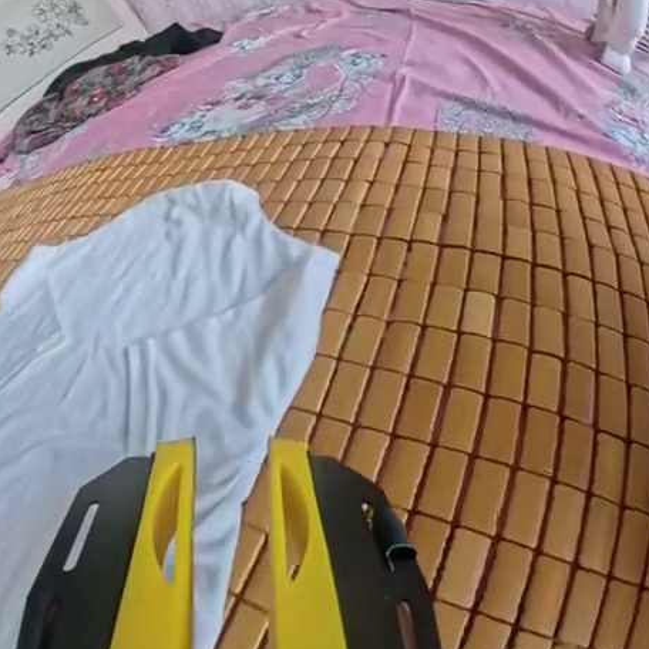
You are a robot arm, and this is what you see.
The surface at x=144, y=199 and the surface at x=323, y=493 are 466 millimeters apart.
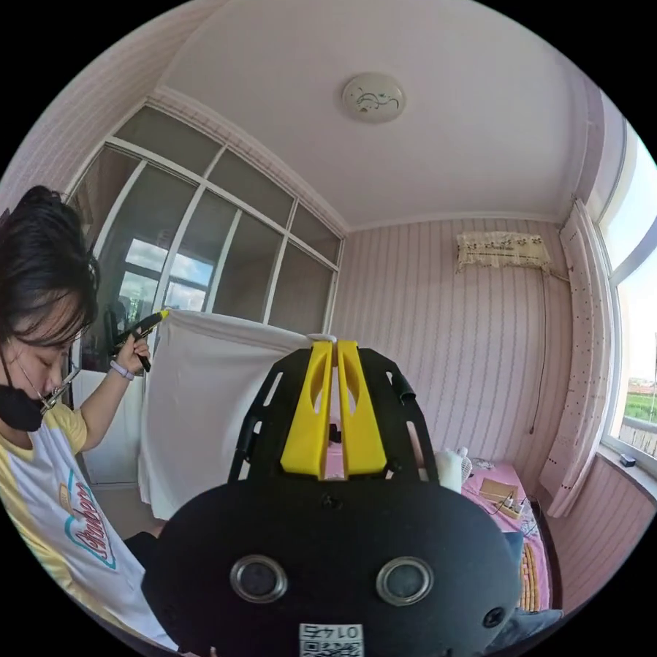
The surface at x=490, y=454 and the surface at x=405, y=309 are 1836 millimeters apart.
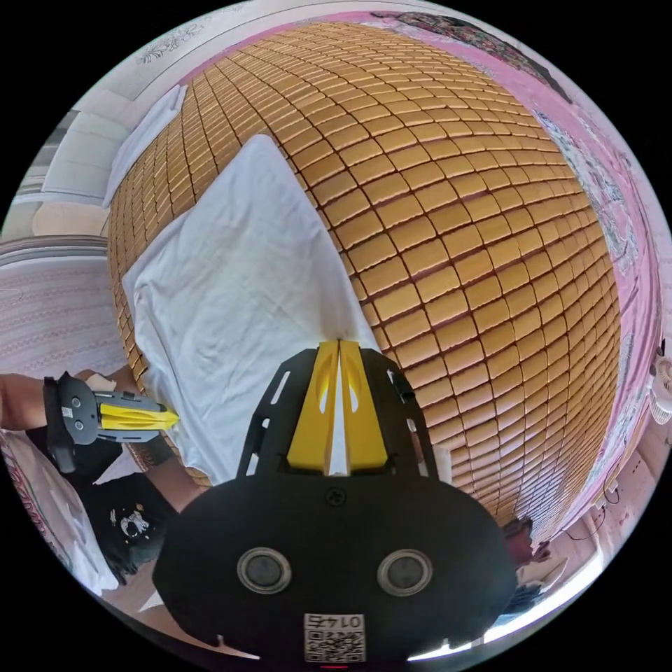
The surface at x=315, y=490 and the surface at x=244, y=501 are 21 millimeters apart.
